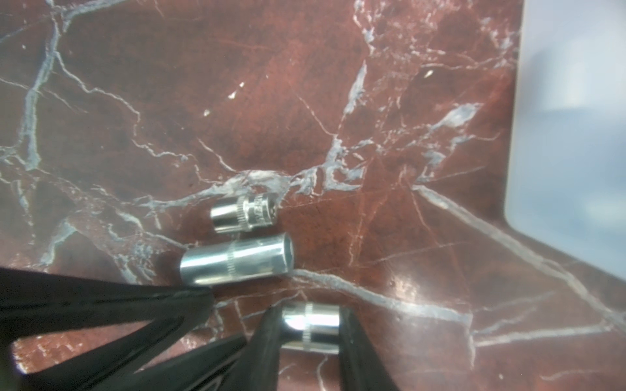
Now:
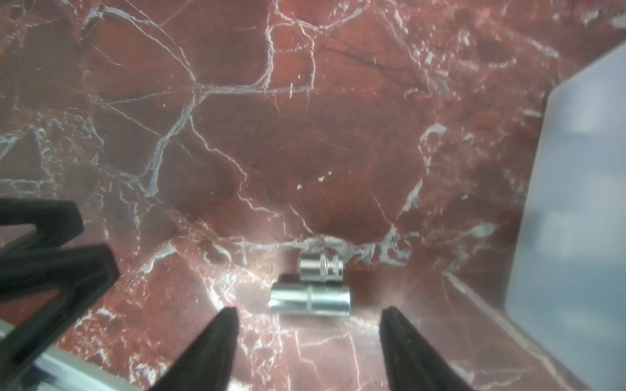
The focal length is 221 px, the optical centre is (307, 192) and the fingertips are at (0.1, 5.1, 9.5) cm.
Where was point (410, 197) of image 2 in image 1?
[353, 92]
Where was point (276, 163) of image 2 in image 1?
[173, 87]
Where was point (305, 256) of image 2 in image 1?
[219, 203]
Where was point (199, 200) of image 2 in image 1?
[89, 160]
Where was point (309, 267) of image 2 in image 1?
[223, 217]
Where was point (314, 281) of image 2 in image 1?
[239, 234]
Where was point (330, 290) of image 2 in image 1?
[262, 242]
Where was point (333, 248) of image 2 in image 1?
[263, 184]
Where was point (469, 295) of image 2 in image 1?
[453, 209]
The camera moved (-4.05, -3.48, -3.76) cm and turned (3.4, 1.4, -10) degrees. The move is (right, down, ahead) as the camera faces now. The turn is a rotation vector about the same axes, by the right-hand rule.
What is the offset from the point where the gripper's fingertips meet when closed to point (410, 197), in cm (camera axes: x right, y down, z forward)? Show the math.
In image 1: (353, 92)
Lens distortion: small
Without the rotation = (353, 92) rotated by (-3.4, -1.4, 10) degrees = (361, 117)
Disparity in y = 117 - 197 = -80 px
Pixels from centre = 117 - 192 = -75 px
Depth = (focal length × move down - pixels from centre × move ahead) / disparity = (221 × (-3.48) - (-75) × (-3.76)) / (-80) = (-769.08 - 282) / (-80) = -1051.08 / (-80) = 13.1 cm
Right of the camera = (x - centre x) × depth / focal length = (410 - 307) × 13.1 / 221 = 6.1 cm
Down from the camera = (y - centre y) × depth / focal length = (197 - 192) × 13.1 / 221 = 0.3 cm
Offset = (right, down, depth) - fingertips = (6.1, 0.3, 13.1) - (0.1, 5.1, 9.5) = (6.0, -4.8, 3.6) cm
Would closing now pinch that exact spot? no
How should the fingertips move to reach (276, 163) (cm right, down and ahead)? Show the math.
In image 1: (173, 87)
Lens distortion: small
Without the rotation = (173, 87) rotated by (-3.4, -1.4, 10) degrees = (189, 80)
Disparity in x = 189 - 276 = -87 px
Pixels from centre = 189 - 307 = -118 px
Depth = (focal length × move right - pixels from centre × move ahead) / disparity = (221 × (-4.05) - (-118) × (-3.76)) / (-87) = (-895.05 - 443.68) / (-87) = -1338.73 / (-87) = 15.4 cm
Right of the camera = (x - centre x) × depth / focal length = (276 - 307) × 15.4 / 221 = -2.2 cm
Down from the camera = (y - centre y) × depth / focal length = (163 - 192) × 15.4 / 221 = -2.0 cm
Offset = (right, down, depth) - fingertips = (-2.2, -2.0, 15.4) - (0.1, 5.1, 9.5) = (-2.3, -7.1, 5.9) cm
Would closing now pinch that exact spot? no
